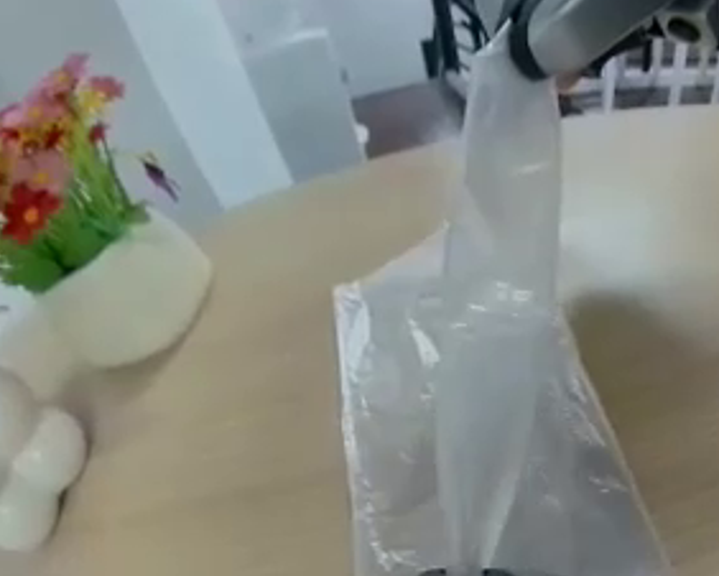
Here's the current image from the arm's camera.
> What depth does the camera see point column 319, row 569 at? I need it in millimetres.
125 mm or so.
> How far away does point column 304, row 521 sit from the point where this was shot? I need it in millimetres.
Estimated at 143 mm.
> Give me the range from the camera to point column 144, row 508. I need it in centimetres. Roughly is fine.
Maybe 18 cm.
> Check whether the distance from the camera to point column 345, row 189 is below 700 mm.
yes
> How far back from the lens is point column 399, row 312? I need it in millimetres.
214 mm, roughly.
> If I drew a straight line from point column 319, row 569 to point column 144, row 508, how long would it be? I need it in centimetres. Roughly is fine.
Estimated: 11 cm.
